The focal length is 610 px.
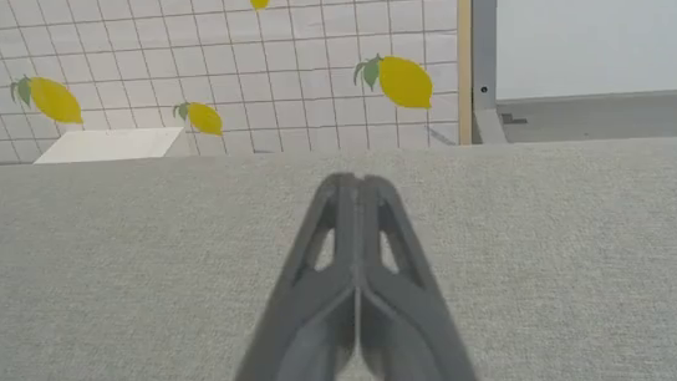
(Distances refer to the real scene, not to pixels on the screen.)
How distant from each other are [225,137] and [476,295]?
2.579ft

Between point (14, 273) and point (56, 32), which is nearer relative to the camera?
point (14, 273)

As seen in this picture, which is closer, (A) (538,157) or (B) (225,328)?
(B) (225,328)

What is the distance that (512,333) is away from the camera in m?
0.285

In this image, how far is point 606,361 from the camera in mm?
266

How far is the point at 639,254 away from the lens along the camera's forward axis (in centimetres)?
32.3

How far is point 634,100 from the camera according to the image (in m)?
1.136

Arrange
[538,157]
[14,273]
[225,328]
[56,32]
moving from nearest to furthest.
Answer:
[225,328]
[14,273]
[538,157]
[56,32]

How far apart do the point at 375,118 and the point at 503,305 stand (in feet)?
2.332

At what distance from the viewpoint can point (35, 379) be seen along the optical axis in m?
0.289

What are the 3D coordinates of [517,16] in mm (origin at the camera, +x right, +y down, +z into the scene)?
(315, -305, 1056)

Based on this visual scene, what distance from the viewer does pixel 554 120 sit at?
3.877ft

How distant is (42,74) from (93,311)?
2.695ft

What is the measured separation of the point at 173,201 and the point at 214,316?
12.8cm

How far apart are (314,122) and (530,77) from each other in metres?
0.420

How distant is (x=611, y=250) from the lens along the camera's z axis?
327 mm

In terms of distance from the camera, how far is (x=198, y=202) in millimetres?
413

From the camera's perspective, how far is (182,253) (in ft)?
1.181

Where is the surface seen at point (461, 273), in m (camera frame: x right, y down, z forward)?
(0.064, 0.042, 0.323)

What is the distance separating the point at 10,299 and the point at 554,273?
291 millimetres

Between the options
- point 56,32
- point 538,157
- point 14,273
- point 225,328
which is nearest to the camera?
point 225,328

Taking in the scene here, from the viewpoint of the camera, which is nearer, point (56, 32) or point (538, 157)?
point (538, 157)

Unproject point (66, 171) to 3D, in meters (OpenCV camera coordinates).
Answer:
(-0.214, -0.016, 0.483)
